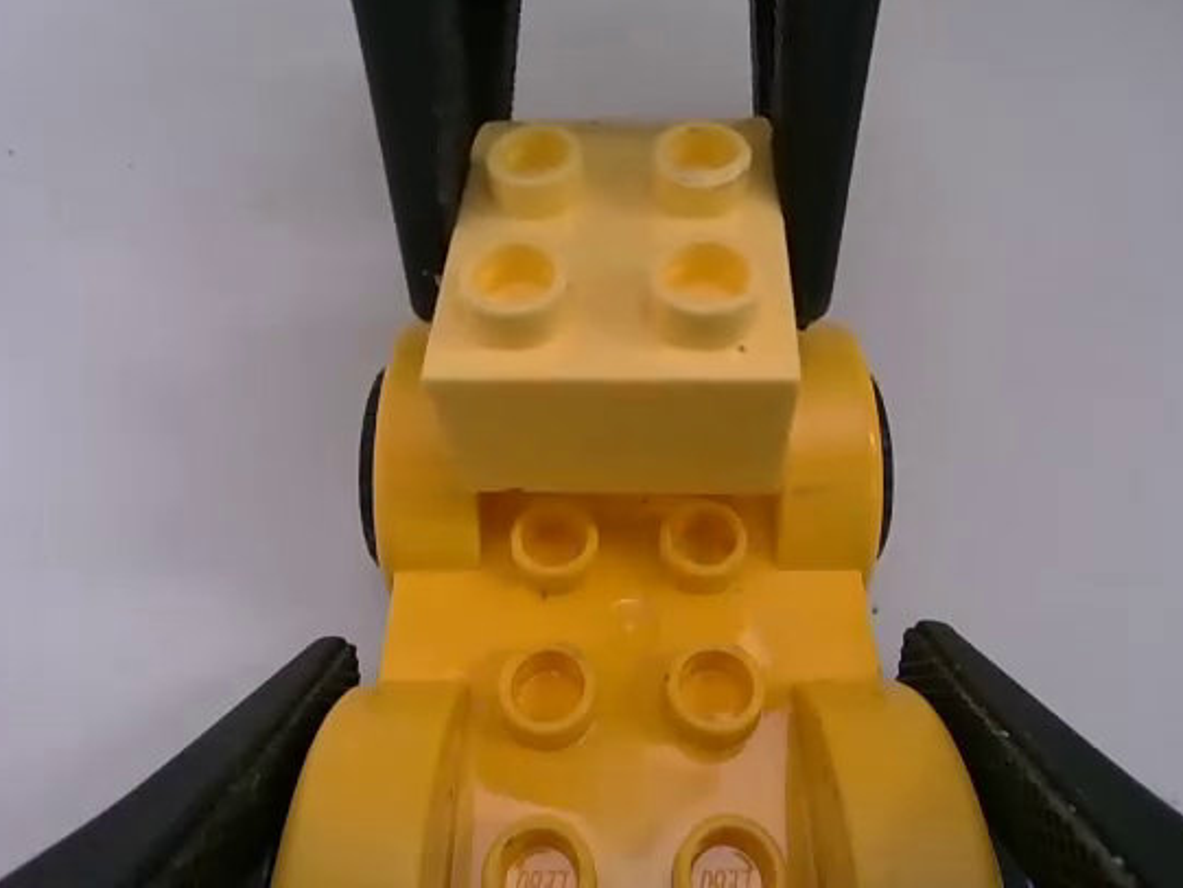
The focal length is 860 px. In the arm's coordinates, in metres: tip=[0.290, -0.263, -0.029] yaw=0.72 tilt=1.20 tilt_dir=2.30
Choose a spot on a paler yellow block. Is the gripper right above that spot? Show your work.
Paler yellow block: pixel (617, 431)
Going straight down, the gripper lands at: (626, 681)
Gap right in the picture ≈ 0.000 m
Gap up in the picture ≈ 0.009 m
Picture right, in the arm's axes = (cos(yaw), sin(yaw)) = (cos(0.72), sin(0.72)) = (0.752, 0.659)
Picture up, in the arm's axes = (-sin(yaw), cos(yaw)) = (-0.659, 0.752)
Move = gap right × picture right + gap up × picture up = 0.000 × (0.752, 0.659) + 0.009 × (-0.659, 0.752) = (-0.006, 0.007) m
New position = tip + move = (0.290, -0.263) + (-0.006, 0.007) = (0.284, -0.256) m
Distance to move = √((-0.006)² + 0.007²) = 0.009 m
Lined up (within 0.02 m)? 0.009 < 0.02, so yes
